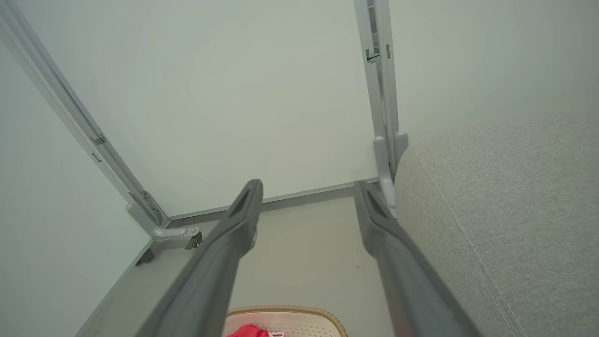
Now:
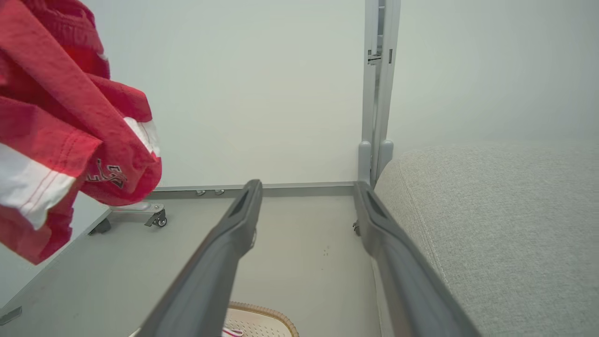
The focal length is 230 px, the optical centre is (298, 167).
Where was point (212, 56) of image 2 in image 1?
[223, 84]
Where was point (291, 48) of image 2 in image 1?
[293, 63]
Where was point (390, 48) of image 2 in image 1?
[386, 44]
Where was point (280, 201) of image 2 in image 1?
[306, 208]
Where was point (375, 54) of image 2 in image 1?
[373, 52]
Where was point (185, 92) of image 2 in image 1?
[203, 121]
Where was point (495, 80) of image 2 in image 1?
[498, 53]
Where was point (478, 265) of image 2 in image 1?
[503, 229]
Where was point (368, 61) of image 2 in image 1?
[368, 59]
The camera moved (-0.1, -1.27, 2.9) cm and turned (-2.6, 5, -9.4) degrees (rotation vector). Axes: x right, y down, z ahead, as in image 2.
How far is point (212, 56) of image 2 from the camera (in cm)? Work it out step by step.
Match in image 1: (223, 84)
Lens distortion: small
Without the rotation = (223, 84) rotated by (2.6, -5, 9.4) degrees = (215, 56)
Parallax in x = 215 - 212 = 3 px, too small to triangulate
Depth by eye ≈ 65.1 cm
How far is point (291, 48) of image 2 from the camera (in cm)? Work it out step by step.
Match in image 1: (293, 63)
Lens distortion: small
Without the rotation = (293, 63) rotated by (2.6, -5, 9.4) degrees = (291, 49)
Parallax in y = 49 - 48 = 1 px, too small to triangulate
Depth by eye ≈ 61.9 cm
